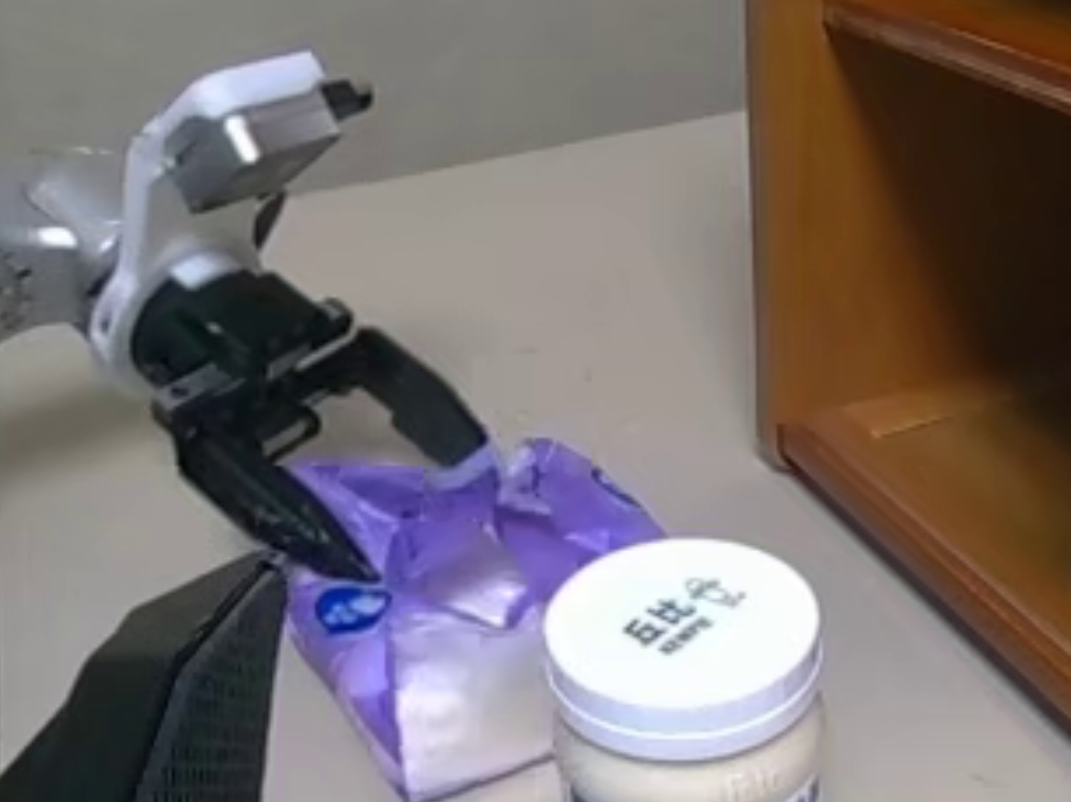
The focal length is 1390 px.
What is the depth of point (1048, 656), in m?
0.34
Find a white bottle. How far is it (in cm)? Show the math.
Location: (680, 642)
Endpoints: (560, 723), (819, 717)
Size in the image = sqrt((819 - 560)^2 + (723 - 717)^2) = 259 px
Real size: about 4.8 cm
Distance from the camera = focal length * real size / size in the image = 1390 * 4.8 / 259 = 25.8 cm
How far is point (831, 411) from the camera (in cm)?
44.6
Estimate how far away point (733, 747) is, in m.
0.24
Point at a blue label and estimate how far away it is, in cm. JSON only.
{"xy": [348, 607], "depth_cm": 38.3}
